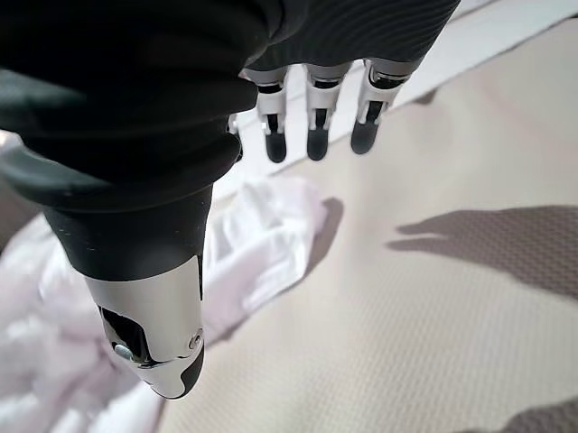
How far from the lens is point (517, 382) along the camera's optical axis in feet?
0.418

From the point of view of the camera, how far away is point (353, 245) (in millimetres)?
242

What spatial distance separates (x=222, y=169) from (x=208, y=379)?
177 millimetres

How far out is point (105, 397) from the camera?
0.685 ft

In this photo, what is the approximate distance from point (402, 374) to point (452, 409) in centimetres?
2.5

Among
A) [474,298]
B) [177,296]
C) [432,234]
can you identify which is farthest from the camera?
[432,234]

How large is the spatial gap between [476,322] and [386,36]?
5.83 inches

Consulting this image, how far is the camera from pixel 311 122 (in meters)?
0.154

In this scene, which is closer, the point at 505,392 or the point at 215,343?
the point at 505,392

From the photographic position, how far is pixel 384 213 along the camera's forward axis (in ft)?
0.865

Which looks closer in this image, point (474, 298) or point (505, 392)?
point (505, 392)

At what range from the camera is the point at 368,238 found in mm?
244

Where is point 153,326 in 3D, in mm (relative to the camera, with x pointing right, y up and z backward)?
(-30, -23, -69)

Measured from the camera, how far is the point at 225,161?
0.201 feet

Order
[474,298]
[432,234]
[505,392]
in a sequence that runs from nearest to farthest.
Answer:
[505,392] < [474,298] < [432,234]

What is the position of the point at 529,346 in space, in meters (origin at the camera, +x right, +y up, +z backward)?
(0.122, -0.057, -0.136)

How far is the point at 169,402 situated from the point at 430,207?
250 mm

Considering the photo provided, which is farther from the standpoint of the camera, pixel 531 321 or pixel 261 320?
pixel 261 320

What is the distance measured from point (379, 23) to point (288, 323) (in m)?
0.176

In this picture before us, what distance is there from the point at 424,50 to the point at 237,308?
0.201m

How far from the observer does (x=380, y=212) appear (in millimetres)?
267

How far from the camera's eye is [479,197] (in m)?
0.234

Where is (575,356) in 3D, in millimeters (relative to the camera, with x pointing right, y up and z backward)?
(135, -58, -126)
